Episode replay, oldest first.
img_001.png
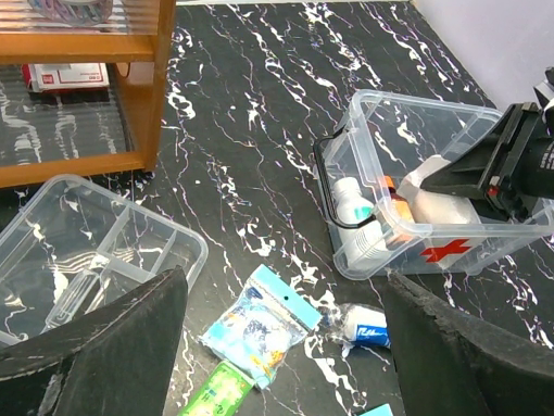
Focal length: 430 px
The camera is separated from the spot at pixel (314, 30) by sixty-eight centimetres.
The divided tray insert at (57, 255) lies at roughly thirty-seven centimetres from the camera.
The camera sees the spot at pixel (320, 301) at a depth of forty-three centimetres.
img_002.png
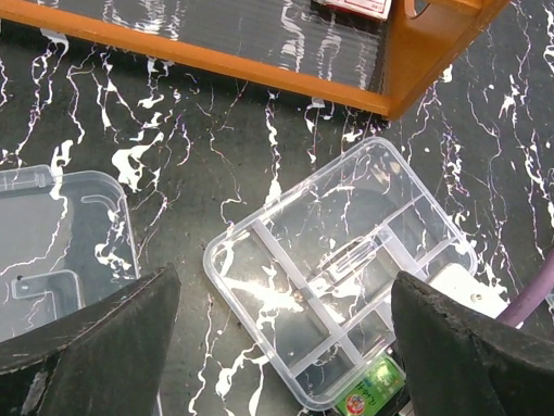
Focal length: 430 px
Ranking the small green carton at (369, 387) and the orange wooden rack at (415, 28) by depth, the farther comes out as the orange wooden rack.
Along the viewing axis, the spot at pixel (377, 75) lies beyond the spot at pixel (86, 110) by eight centimetres.
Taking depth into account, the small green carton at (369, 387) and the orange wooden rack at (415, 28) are thirty-one centimetres apart.
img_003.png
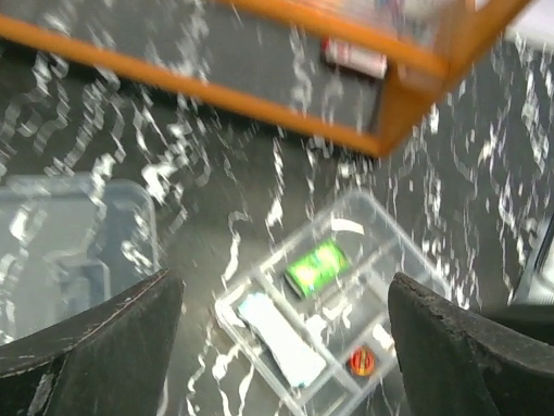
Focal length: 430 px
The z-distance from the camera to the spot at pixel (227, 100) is forty-six centimetres.
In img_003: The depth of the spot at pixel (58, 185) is forty-one centimetres.
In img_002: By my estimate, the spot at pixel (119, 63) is thirty-nine centimetres from the camera.
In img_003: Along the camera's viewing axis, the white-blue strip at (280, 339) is forty centimetres out.
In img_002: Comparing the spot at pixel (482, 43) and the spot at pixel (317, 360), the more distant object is the spot at pixel (482, 43).
